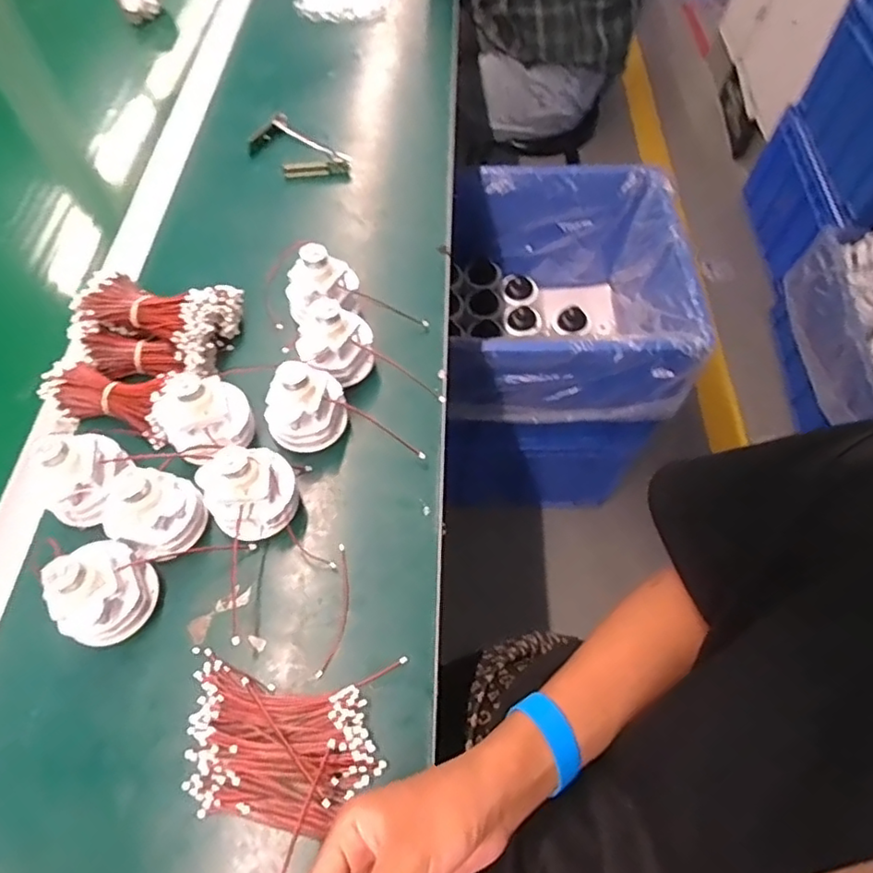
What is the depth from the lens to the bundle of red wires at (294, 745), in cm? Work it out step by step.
Opposite edges: (187, 760), (384, 760)
Physical span across the view ≈ 14.0 cm
Apparent span = 384 - 187 = 197 px
Focal length ≈ 590 px
Depth = focal length * physical span / apparent span = 590 * 14.0 / 197 = 41.9 cm
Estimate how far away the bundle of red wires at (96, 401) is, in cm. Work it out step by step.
Opposite edges: (38, 391), (153, 405)
Physical span across the view ≈ 10.7 cm
Apparent span = sqrt((153 - 38)^2 + (405 - 391)^2) = 116 px
Depth = focal length * physical span / apparent span = 590 * 10.7 / 116 = 54.4 cm
